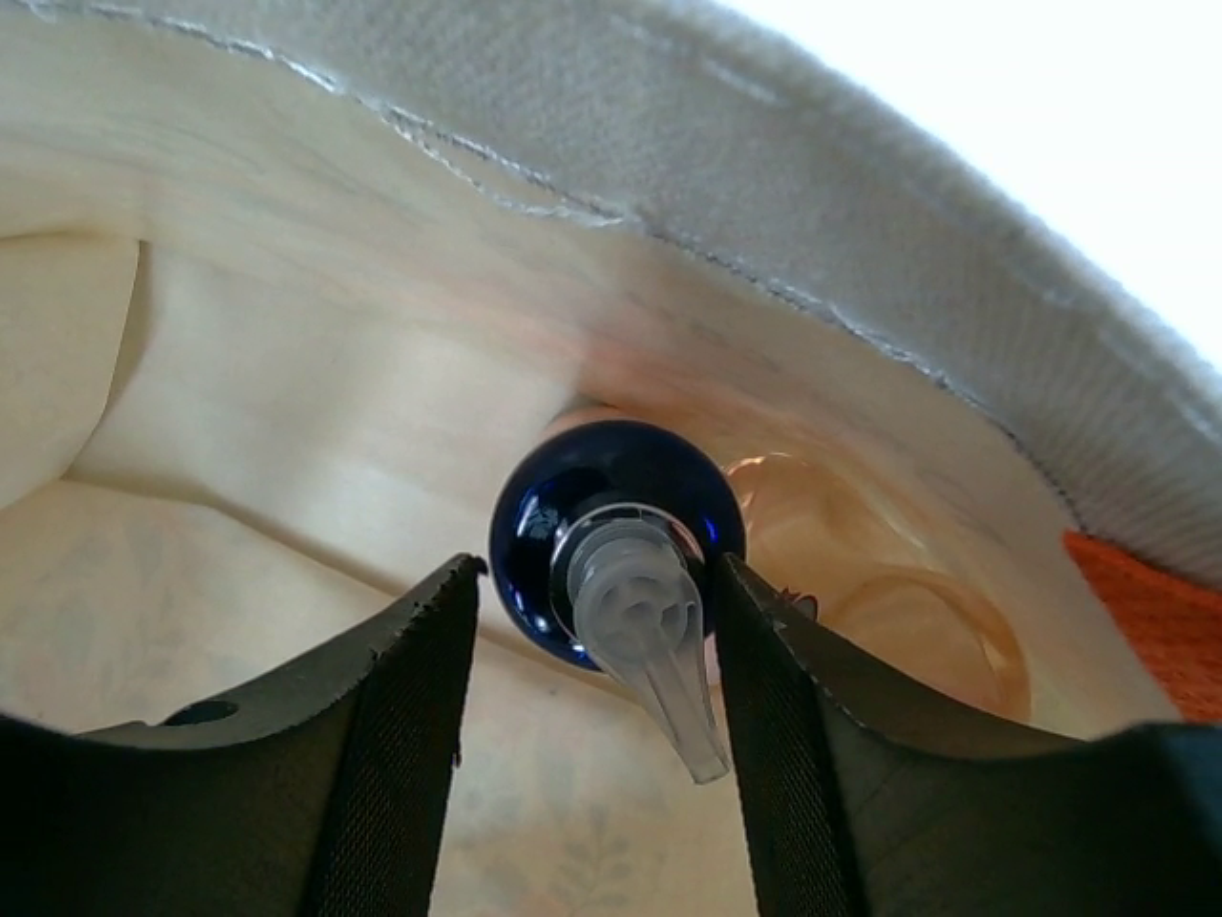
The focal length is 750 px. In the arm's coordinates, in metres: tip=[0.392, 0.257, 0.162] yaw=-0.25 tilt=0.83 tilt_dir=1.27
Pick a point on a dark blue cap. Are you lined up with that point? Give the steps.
Dark blue cap: at (615, 463)
Spot straight below the gripper: (592, 566)
Gap right in the image ≈ 0.004 m
Gap up in the image ≈ 0.021 m
Image right, in the arm's axes = (cos(yaw), sin(yaw)) = (cos(-0.25), sin(-0.25)) = (0.969, -0.247)
Image up, in the arm's axes = (-sin(yaw), cos(yaw)) = (0.247, 0.969)
Move = gap right · image right + gap up · image up = 0.004 · (0.969, -0.247) + 0.021 · (0.247, 0.969) = (0.009, 0.019) m
New position = tip + move = (0.392, 0.257) + (0.009, 0.019) = (0.401, 0.276) m
Distance to move = √(0.009² + 0.019²) = 0.021 m
Lined up (within 0.02 m)? 0.021 ≥ 0.02, so no
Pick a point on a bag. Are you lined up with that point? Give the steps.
Bag: at (344, 325)
Spot straight below the gripper: (592, 566)
Gap right in the image ≈ -0.087 m
Gap up in the image ≈ 0.066 m
Image right, in the arm's axes = (cos(yaw), sin(yaw)) = (cos(-0.25), sin(-0.25)) = (0.969, -0.247)
Image up, in the arm's axes = (-sin(yaw), cos(yaw)) = (0.247, 0.969)
Move = gap right · image right + gap up · image up = -0.087 · (0.969, -0.247) + 0.066 · (0.247, 0.969) = (-0.068, 0.085) m
New position = tip + move = (0.392, 0.257) + (-0.068, 0.085) = (0.324, 0.342) m
Distance to move = √((-0.068)² + 0.085²) = 0.109 m
Lined up (within 0.02 m)? 0.109 ≥ 0.02, so no
